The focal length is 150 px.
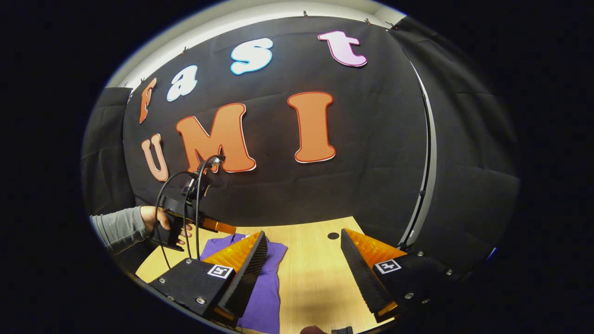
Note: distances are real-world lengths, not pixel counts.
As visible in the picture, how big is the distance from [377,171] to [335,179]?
0.199 m

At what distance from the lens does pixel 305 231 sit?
0.698 meters

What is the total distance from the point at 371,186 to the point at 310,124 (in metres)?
0.429

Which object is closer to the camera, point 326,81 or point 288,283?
point 288,283

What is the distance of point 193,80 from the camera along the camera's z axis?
0.429 m

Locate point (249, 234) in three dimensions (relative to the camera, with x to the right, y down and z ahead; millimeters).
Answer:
(-253, 377, 698)

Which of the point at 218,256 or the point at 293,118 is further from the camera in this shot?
the point at 293,118

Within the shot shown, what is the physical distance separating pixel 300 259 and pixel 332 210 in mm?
333

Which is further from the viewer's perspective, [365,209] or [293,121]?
[365,209]

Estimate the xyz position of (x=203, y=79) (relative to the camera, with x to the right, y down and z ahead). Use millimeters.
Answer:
(-411, -458, 433)

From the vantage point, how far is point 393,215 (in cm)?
66.5

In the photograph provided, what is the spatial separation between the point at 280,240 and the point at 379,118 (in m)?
0.761

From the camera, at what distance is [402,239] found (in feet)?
2.431

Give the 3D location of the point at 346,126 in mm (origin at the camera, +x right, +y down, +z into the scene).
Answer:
(189, -195, 533)

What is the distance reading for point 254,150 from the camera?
0.555 metres

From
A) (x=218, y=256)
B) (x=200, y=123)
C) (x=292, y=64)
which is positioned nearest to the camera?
(x=218, y=256)

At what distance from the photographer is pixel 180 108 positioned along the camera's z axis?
0.468 metres

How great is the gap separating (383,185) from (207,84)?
951mm

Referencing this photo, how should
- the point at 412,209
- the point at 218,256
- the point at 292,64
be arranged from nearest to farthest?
the point at 218,256 → the point at 292,64 → the point at 412,209

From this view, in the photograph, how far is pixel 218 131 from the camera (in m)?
0.513

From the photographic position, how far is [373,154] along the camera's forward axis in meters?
0.582

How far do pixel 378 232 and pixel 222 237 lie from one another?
89.3 centimetres

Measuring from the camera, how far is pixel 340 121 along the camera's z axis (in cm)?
52.3
